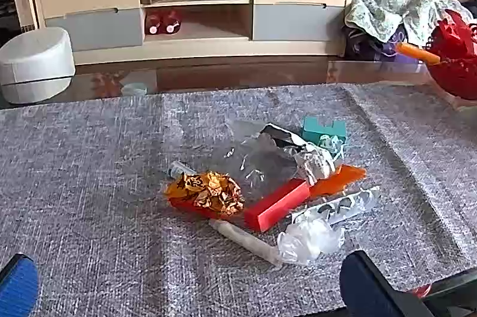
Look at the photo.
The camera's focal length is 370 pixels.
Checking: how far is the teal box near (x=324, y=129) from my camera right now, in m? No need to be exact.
Its depth is about 0.47m.

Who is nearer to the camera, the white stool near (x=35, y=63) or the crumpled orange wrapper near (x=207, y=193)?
Pretty sure it's the crumpled orange wrapper.

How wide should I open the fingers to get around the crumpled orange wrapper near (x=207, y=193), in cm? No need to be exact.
Approximately 4cm.

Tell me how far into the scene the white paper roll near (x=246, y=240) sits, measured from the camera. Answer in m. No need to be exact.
Close to 0.34m.

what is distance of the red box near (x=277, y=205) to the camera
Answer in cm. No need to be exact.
Around 36cm.

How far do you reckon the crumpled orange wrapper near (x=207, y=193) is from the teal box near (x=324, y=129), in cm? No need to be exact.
I'd say 21cm.

